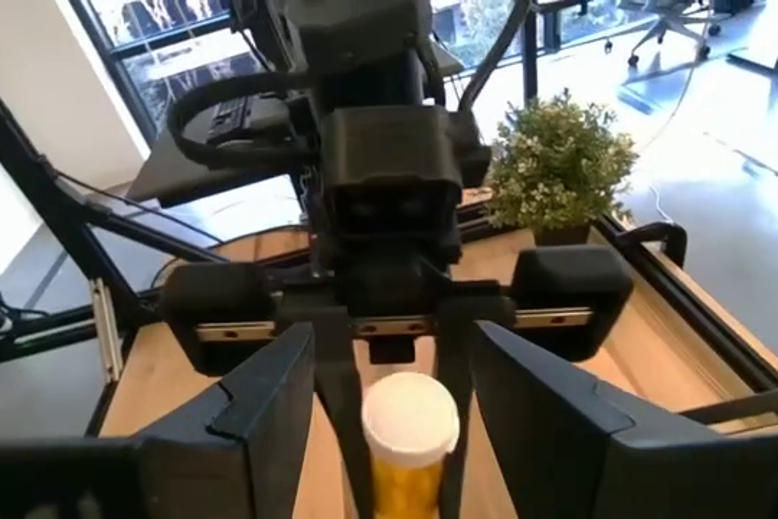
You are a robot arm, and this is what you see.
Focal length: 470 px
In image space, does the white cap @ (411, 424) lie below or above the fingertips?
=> below
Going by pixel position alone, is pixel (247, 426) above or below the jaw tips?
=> below
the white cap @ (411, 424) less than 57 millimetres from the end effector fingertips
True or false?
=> true
